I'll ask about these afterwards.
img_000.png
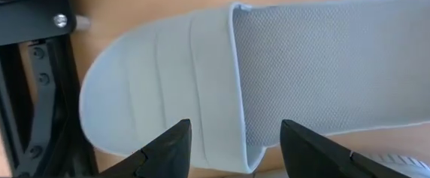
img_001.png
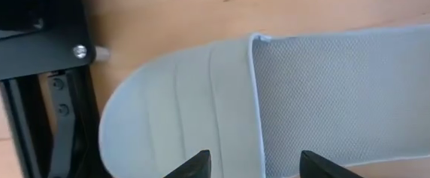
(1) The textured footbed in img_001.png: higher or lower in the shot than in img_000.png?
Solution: lower
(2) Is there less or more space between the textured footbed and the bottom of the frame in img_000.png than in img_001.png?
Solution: more
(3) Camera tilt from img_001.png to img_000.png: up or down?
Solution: down
